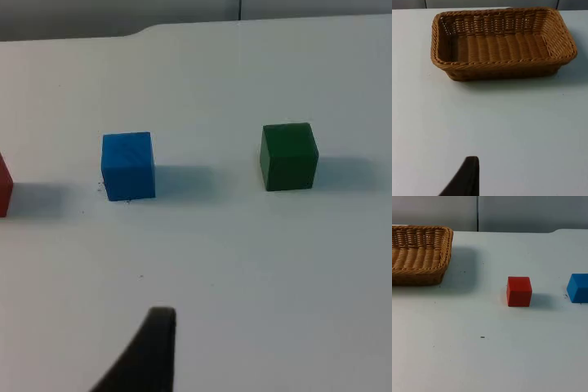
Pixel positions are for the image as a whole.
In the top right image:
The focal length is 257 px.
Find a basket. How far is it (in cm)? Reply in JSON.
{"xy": [502, 43], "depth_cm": 63.6}
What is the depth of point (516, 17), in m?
0.630
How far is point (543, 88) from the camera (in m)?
0.547
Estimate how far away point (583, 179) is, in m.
0.415
